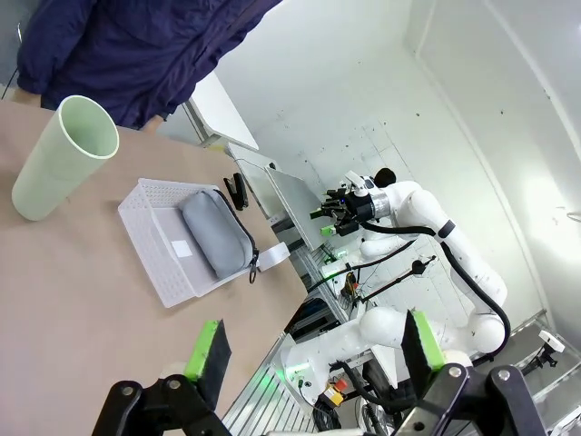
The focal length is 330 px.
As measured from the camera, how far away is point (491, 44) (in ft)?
5.476

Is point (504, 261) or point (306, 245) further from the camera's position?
point (504, 261)

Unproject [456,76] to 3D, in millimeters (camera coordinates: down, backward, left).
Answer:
(-1368, -2383, -1375)

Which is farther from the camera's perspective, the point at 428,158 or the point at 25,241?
the point at 428,158

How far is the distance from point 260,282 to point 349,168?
7.648 feet

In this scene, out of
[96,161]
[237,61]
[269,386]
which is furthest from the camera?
[237,61]

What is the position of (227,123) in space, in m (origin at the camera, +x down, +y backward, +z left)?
(-0.497, -1.379, 0.311)

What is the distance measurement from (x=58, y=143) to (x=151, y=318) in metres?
0.295

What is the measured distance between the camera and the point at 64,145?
25.7 centimetres

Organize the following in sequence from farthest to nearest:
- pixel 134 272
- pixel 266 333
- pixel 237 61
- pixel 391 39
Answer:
pixel 391 39 → pixel 237 61 → pixel 266 333 → pixel 134 272

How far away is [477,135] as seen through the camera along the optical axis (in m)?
2.631

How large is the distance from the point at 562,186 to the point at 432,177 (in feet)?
4.212

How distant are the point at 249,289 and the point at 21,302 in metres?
0.553

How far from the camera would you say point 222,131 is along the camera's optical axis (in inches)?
49.49

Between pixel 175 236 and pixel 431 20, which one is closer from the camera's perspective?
pixel 175 236

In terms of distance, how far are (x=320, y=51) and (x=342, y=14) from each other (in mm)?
396

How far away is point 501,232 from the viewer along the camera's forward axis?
275.5 cm

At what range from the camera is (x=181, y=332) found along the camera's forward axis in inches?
19.60

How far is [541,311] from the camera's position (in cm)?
267.8

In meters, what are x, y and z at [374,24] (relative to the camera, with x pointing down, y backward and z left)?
(-1.734, -2.278, -0.638)

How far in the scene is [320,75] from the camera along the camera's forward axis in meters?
2.716

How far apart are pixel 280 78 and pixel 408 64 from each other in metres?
1.386

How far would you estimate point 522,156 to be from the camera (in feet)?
6.819
